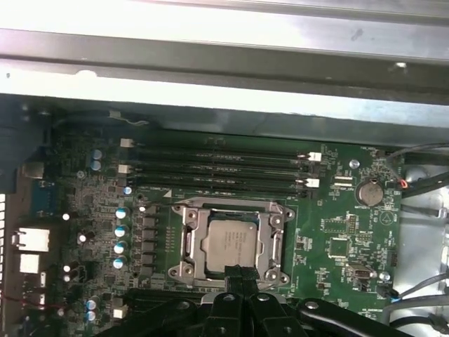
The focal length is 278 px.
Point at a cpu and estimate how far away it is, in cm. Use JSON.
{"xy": [228, 242], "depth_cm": 23.2}
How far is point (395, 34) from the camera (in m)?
0.262
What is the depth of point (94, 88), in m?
0.084
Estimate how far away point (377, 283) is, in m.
0.244
